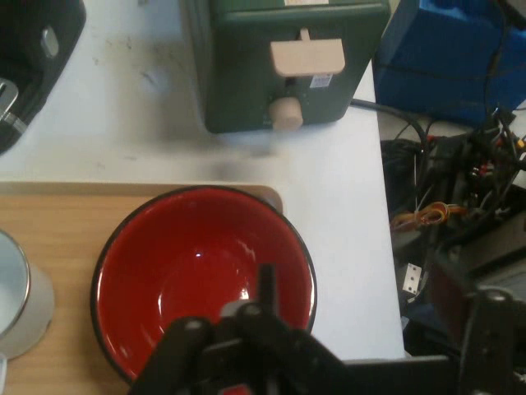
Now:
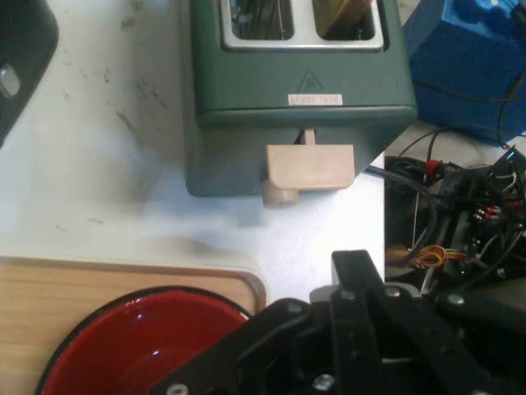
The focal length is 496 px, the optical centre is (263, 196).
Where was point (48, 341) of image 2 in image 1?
[96, 254]
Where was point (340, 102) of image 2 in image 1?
[327, 2]
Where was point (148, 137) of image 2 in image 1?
[168, 90]
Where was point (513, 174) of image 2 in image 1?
[499, 125]
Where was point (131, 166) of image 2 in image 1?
[156, 113]
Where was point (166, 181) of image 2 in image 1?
[186, 124]
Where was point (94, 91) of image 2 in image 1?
[120, 56]
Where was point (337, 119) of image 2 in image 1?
[326, 17]
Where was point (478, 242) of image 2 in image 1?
[476, 196]
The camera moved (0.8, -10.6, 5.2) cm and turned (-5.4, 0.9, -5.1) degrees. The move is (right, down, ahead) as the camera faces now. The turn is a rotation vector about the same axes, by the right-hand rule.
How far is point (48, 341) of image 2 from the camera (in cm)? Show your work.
Match in image 1: (96, 254)
Lens distortion: small
Without the rotation = (96, 254) rotated by (5.4, -0.9, 5.1) degrees = (86, 192)
Disparity in y = 192 − 341 = -149 px
Pixels from centre = 192 − 196 = -4 px
Depth = (focal length × move down − pixels from centre × move ahead) / disparity = (496 × (-10.6) − (-4) × 5.2) / (-149) = (-5257.6 − (-20.8)) / (-149) = -5236.8 / (-149) = 35.1 cm
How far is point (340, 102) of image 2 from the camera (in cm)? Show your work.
Match in image 1: (327, 2)
Lens distortion: small
Without the rotation = (327, 2) rotated by (5.4, -0.9, 5.1) degrees = (341, -47)
Disparity in y = -47 − 102 = -149 px
Pixels from centre = -47 − 196 = -243 px
Depth = (focal length × move down − pixels from centre × move ahead) / disparity = (496 × (-10.6) − (-243) × 5.2) / (-149) = (-5257.6 − (-1263.6)) / (-149) = -3994 / (-149) = 26.8 cm
